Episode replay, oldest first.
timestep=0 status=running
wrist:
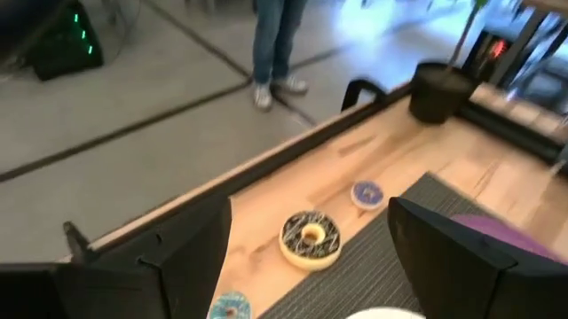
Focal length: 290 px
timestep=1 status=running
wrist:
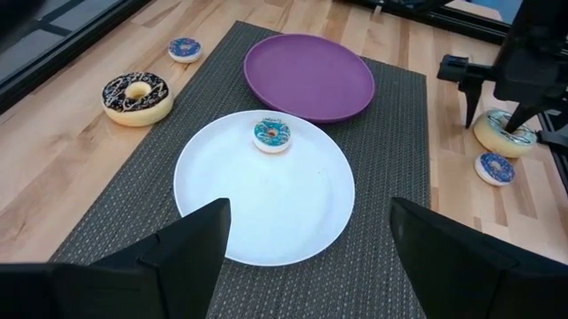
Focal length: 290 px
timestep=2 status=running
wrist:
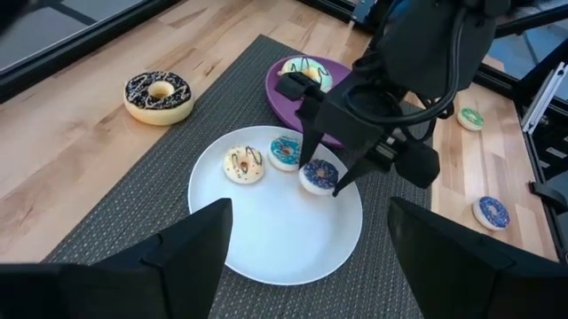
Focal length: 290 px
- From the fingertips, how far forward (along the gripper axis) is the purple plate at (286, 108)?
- 33.2 cm.
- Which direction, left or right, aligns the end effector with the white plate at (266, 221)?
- Left.
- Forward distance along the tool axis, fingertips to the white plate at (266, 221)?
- 17.8 cm.
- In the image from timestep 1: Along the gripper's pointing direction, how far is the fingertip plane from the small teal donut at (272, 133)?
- 24.9 cm.
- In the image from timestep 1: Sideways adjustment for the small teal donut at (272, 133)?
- 2.8 cm left.
